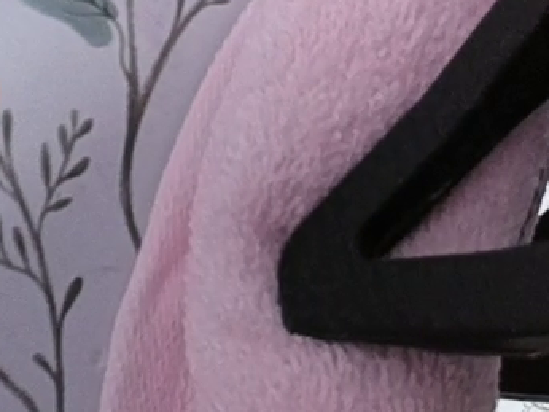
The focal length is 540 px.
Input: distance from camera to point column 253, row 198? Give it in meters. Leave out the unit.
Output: 0.080
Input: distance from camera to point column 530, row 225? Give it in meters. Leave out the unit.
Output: 0.077
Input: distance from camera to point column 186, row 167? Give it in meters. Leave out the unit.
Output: 0.101
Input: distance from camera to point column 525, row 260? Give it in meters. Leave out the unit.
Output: 0.052
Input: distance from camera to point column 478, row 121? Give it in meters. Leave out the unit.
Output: 0.065
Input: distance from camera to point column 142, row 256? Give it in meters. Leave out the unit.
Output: 0.095
